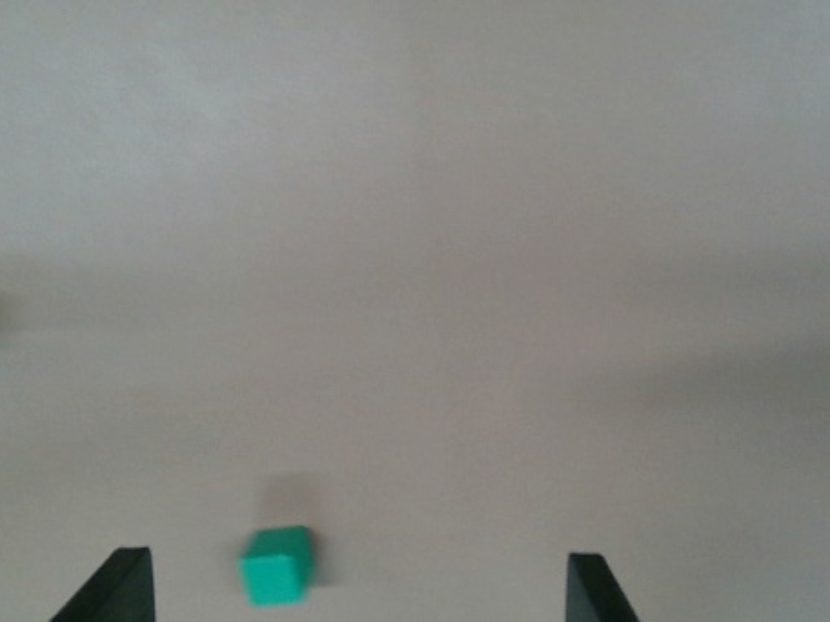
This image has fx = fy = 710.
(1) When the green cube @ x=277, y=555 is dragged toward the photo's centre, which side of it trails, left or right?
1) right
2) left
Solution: 2
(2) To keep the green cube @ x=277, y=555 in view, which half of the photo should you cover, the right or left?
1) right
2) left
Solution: 1
